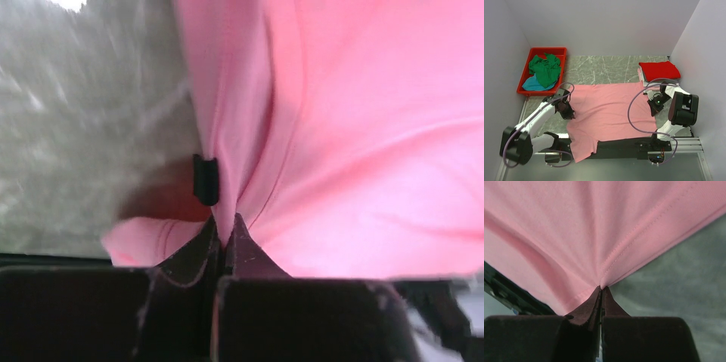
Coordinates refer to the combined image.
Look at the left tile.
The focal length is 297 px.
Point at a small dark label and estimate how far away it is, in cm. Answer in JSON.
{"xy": [204, 180], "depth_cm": 15.5}
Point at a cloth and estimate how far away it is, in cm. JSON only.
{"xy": [340, 136], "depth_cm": 19.2}
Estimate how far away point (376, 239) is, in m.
0.292
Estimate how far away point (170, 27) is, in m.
0.127
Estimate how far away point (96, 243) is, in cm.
20.9
